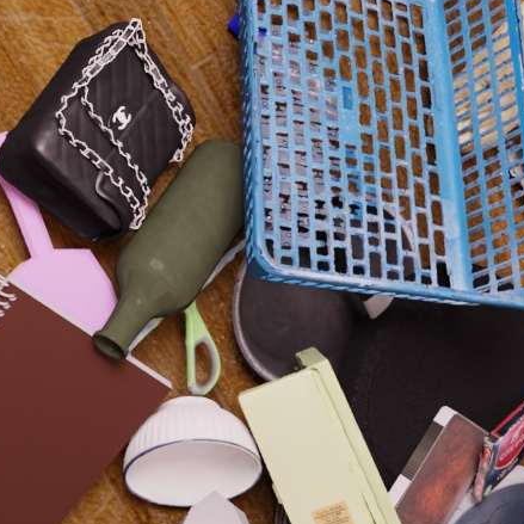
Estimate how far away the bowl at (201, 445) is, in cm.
94.3
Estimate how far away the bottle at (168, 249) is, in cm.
89.3
